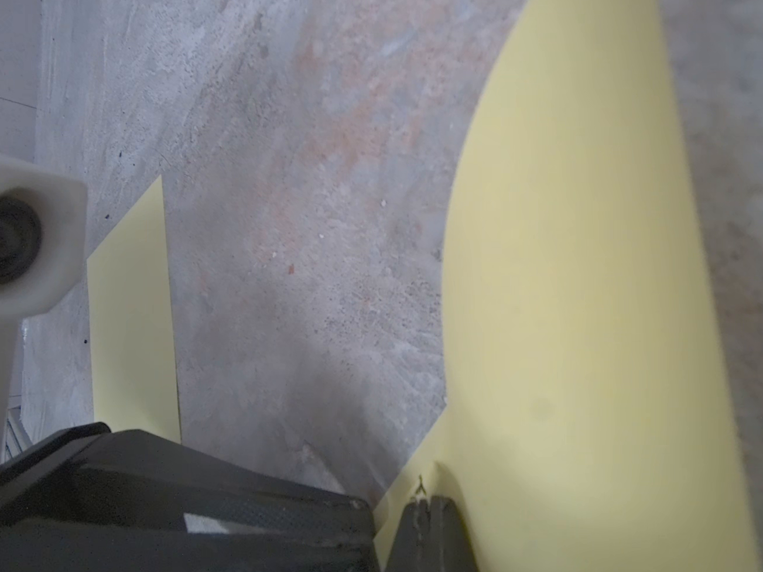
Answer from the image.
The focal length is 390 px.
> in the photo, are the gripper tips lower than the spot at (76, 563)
No.
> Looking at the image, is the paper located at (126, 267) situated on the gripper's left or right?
Going by the photo, left.
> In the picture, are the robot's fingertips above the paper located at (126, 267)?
No.
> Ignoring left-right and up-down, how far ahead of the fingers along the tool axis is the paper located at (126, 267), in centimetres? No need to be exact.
16 centimetres ahead.
